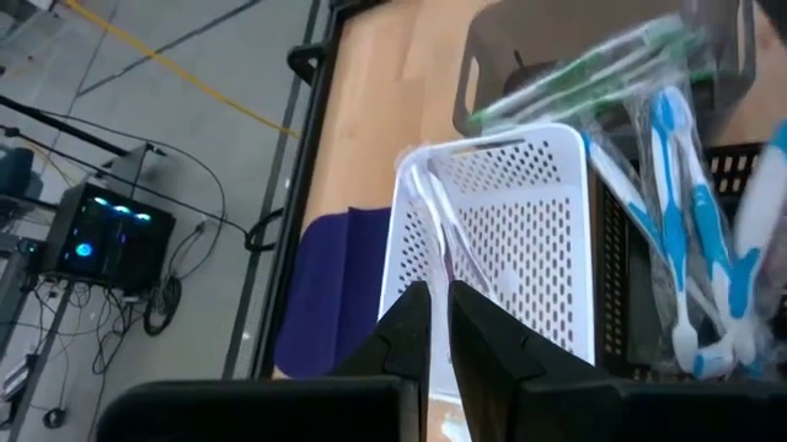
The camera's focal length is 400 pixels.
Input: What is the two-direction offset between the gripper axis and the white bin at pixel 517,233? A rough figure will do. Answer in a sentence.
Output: It's 10 cm to the right and 7 cm down.
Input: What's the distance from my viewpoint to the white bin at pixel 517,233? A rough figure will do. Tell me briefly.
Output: Somewhere near 35 cm.
